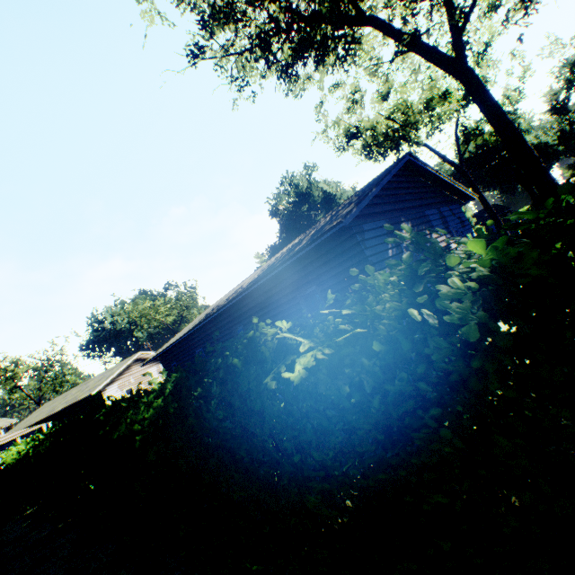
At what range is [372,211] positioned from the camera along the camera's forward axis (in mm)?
8859

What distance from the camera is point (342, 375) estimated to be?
1953 millimetres

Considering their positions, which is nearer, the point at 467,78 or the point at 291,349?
the point at 291,349

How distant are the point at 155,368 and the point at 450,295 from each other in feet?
125

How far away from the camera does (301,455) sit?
259 cm

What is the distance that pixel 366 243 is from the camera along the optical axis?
7953 millimetres

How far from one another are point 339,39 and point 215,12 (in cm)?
627

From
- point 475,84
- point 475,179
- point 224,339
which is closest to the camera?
point 475,84

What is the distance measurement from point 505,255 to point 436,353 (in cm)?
63

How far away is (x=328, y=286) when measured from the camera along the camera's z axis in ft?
29.3

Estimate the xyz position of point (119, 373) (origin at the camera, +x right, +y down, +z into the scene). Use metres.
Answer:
(-17.83, 9.08, 30.42)

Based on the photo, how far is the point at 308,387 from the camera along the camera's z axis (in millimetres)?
2496

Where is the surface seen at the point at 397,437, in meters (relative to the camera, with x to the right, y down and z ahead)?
(0.76, 1.03, 1.99)

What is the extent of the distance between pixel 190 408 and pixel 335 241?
5.96m

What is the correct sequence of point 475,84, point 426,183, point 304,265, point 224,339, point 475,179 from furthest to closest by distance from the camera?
point 475,179
point 224,339
point 426,183
point 475,84
point 304,265

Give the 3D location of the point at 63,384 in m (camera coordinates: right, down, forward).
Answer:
(-48.24, 20.98, 61.88)

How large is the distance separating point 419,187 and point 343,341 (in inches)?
480

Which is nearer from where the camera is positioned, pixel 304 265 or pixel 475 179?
pixel 304 265

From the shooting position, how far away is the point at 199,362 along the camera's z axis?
9.90ft

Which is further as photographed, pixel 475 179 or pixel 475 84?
pixel 475 179

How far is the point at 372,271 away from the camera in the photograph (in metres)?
2.25

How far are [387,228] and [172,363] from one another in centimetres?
2166

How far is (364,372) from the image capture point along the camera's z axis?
1.96 metres
